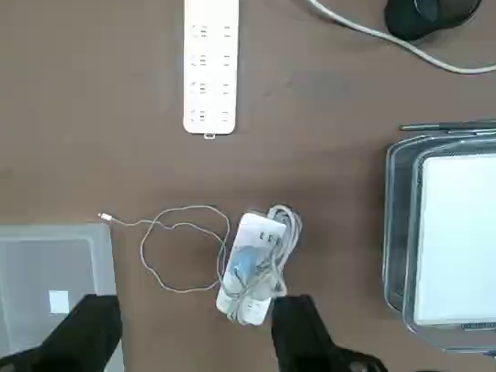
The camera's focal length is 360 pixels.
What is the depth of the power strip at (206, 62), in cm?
54.3
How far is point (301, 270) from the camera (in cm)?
62.2
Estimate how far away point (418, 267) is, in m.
0.442
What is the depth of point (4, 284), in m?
0.643
